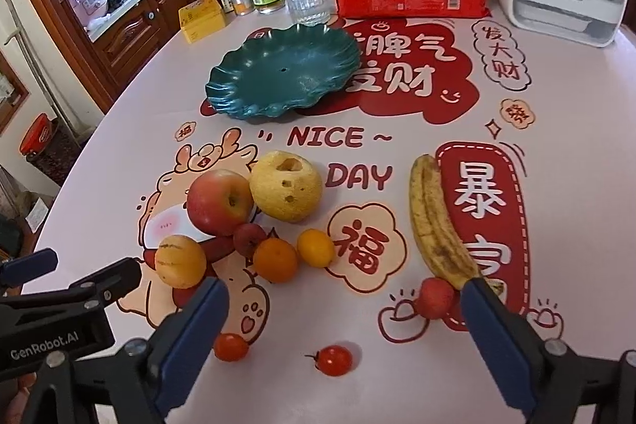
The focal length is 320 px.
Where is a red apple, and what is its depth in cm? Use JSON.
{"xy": [220, 201], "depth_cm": 28.0}
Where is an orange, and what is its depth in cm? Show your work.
Pixel: (275, 257)
Opposite edges: (255, 250), (296, 270)
Apparent size = √((296 − 255)² + (270 − 250)²) = 46 px
Actual size ≈ 4.0 cm
Depth = focal length × actual size ÷ apparent size = 320 × 4.0 ÷ 46 = 27.8 cm
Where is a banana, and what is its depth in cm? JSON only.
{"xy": [443, 251], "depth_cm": 24.7}
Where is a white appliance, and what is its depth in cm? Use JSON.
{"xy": [564, 4], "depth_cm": 38.2}
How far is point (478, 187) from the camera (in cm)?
31.2
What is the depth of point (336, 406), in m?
0.218
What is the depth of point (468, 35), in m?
0.474
